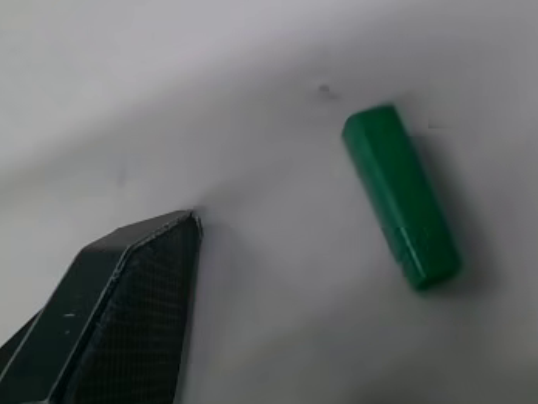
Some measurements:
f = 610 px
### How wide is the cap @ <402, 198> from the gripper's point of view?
0.011 m.

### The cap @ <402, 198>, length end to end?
0.034 m.

